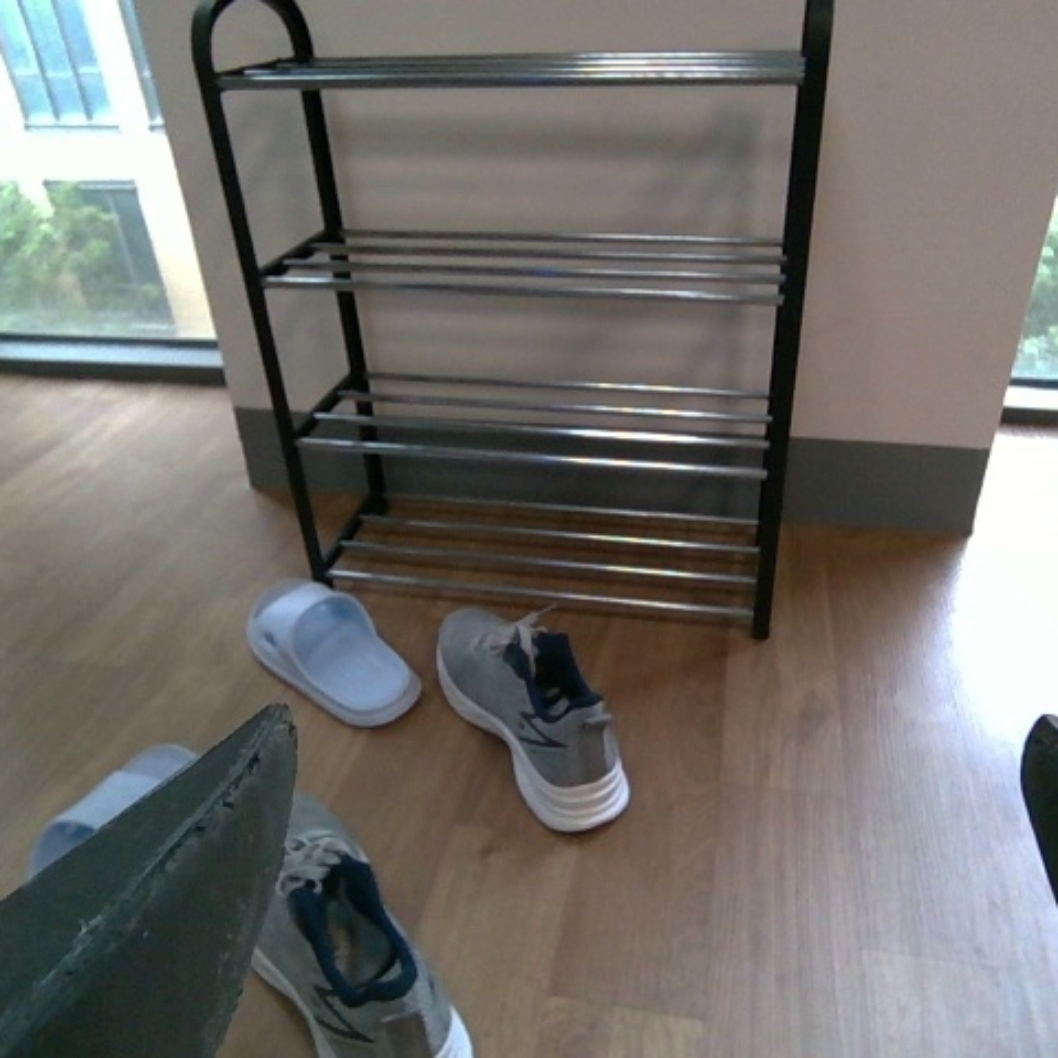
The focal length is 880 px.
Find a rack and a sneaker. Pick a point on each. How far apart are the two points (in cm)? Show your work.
Rack: at (600, 534), depth ≈ 115.0 cm
Sneaker: at (512, 682), depth ≈ 76.2 cm
Offset across the image ≈ 15.4 cm
Depth offset = 115.0 - 76.2 = 38.8 cm
Distance = sqrt(offset across the image^2 + depth offset^2) = sqrt(15.4^2 + 38.8^2) = 41.7 cm
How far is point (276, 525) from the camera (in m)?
1.16
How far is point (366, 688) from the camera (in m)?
0.85
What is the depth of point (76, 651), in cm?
95.1
